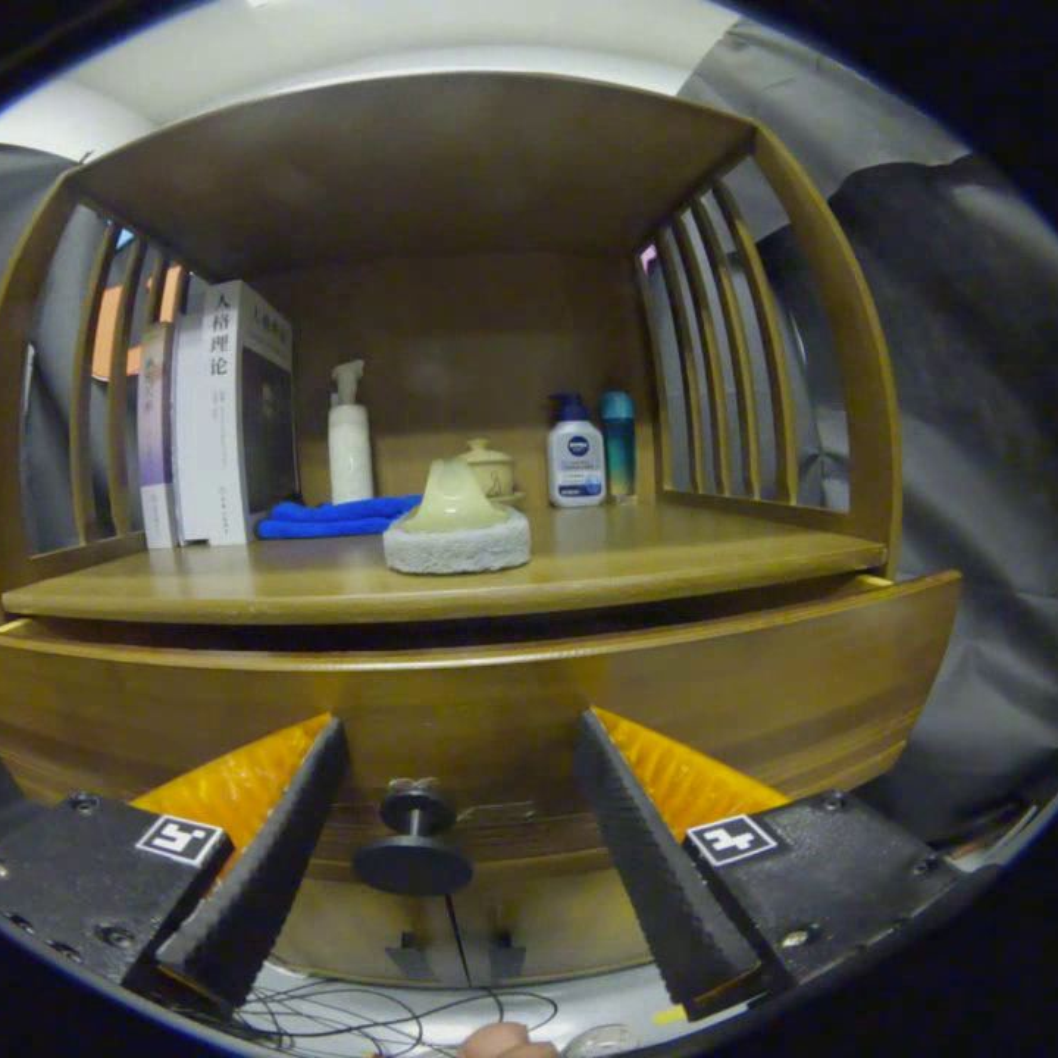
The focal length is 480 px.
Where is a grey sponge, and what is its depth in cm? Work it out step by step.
Position in the image: (485, 548)
Edges: (383, 552), (529, 536)
Apparent span = sqrt((529 - 383)^2 + (552 - 536)^2) = 147 px
Actual span: about 7.0 cm
Depth = focal length * actual span / apparent span = 480 * 7.0 / 147 = 22.9 cm
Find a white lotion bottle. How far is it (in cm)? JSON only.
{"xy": [347, 423], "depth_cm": 47.1}
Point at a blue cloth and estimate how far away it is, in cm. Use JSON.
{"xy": [341, 519], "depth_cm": 38.6}
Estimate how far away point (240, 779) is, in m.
0.099
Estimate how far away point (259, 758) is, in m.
0.112
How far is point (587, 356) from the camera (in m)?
0.504
